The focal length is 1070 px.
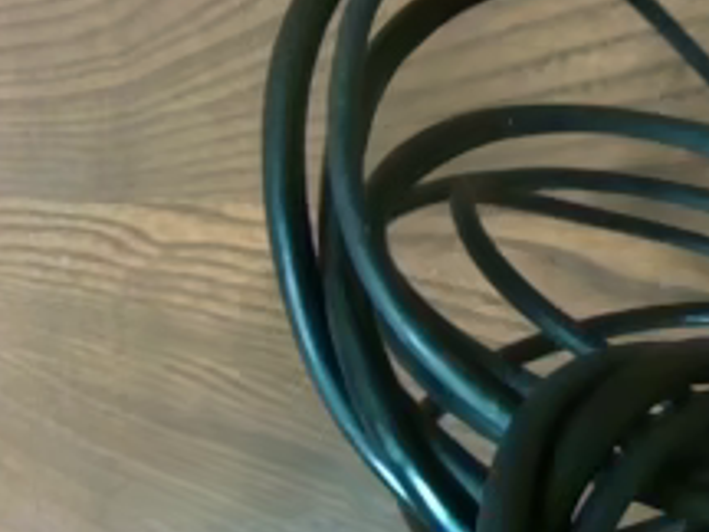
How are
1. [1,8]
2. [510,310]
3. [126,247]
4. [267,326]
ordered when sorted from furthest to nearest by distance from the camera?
1. [1,8]
2. [126,247]
3. [267,326]
4. [510,310]

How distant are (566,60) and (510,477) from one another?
0.150 metres

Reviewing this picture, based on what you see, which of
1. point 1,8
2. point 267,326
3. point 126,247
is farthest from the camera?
point 1,8

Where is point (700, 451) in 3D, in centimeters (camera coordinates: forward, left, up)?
(10.7, -3.6, -1.9)

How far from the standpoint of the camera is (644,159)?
213 mm

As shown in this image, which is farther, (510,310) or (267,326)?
(267,326)

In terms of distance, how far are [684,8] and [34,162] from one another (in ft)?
1.033

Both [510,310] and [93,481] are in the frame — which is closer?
[510,310]

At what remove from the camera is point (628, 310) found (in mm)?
217

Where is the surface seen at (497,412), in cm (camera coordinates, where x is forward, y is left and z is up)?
(11.3, -1.6, -1.6)

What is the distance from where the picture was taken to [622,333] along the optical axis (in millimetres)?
220

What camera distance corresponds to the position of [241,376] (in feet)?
1.156

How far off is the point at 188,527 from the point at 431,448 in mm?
301

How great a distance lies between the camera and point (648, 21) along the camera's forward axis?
0.202 m

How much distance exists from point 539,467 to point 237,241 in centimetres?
25.3

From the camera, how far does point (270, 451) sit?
347 mm

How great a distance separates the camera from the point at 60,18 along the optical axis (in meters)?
0.413

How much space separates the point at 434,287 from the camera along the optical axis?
0.271m

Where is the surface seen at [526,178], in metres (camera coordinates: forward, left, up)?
(0.214, -0.035, 0.018)

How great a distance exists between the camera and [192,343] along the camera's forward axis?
374 millimetres

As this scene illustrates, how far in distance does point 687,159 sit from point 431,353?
4.28 inches

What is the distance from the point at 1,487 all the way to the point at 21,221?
0.477 feet
